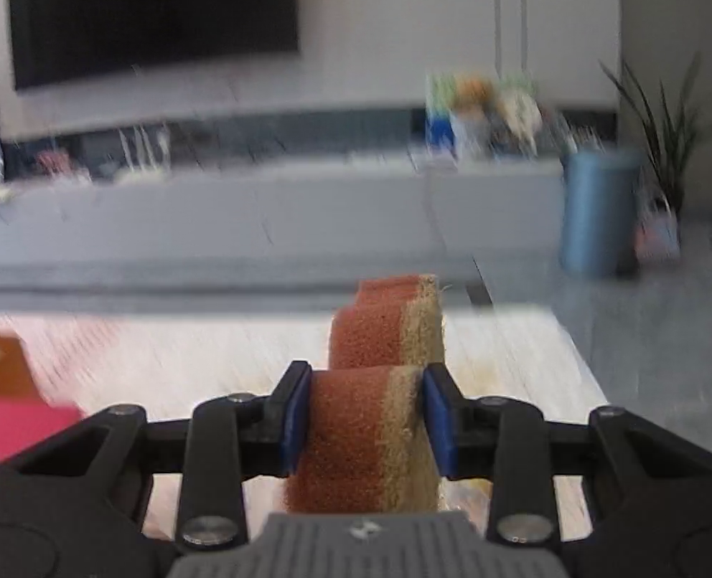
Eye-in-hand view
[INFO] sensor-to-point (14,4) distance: 1.52 meters
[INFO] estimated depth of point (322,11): 1.63 meters
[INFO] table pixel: (206,360)
